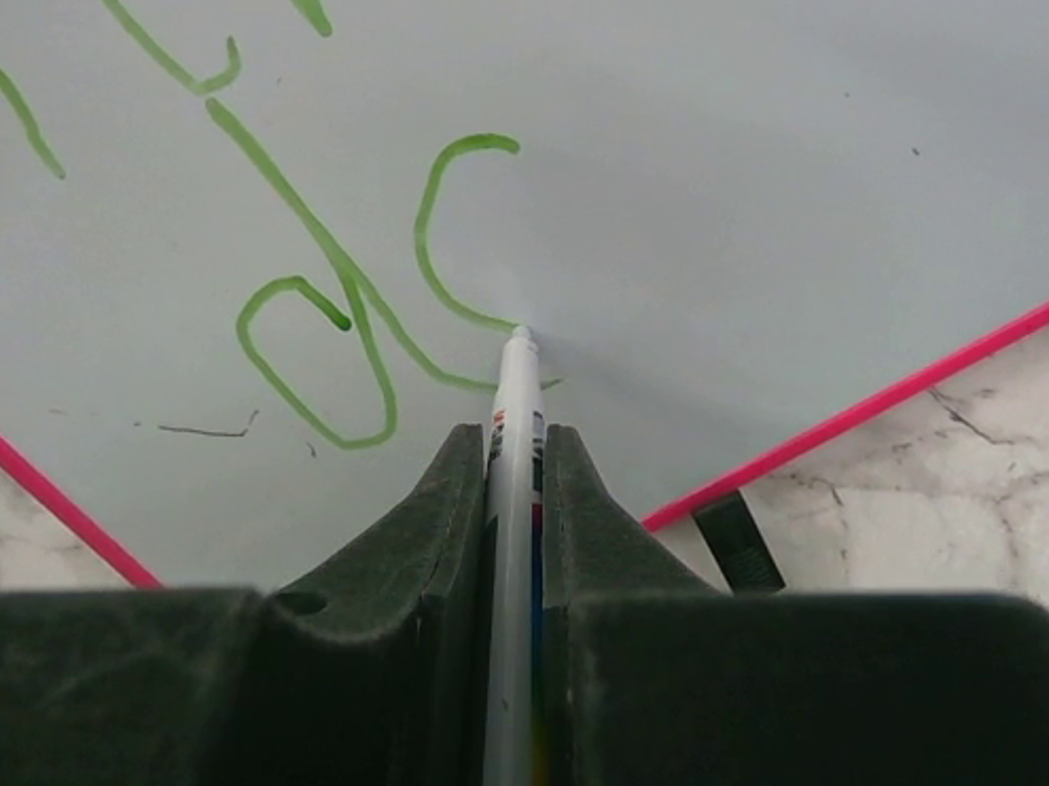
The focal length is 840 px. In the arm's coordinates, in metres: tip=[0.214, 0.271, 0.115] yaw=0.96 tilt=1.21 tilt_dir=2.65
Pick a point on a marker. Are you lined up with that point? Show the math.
Marker: at (513, 388)
Where the gripper would land if it went straight down: (522, 449)
Offset right in the image ≈ -0.005 m
Offset up in the image ≈ 0.014 m
Image right, in the arm's axes = (cos(yaw), sin(yaw)) = (cos(0.96), sin(0.96)) = (0.574, 0.819)
Image up, in the arm's axes = (-sin(yaw), cos(yaw)) = (-0.819, 0.574)
Move = offset right × image right + offset up × image up = -0.005 × (0.574, 0.819) + 0.014 × (-0.819, 0.574) = (-0.014, 0.004) m
Target = tip + move = (0.214, 0.271) + (-0.014, 0.004) = (0.200, 0.275) m
Length of the move = √((-0.014)² + 0.004²) = 0.015 m
Lined up (within 0.02 m)? 0.015 < 0.02, so yes
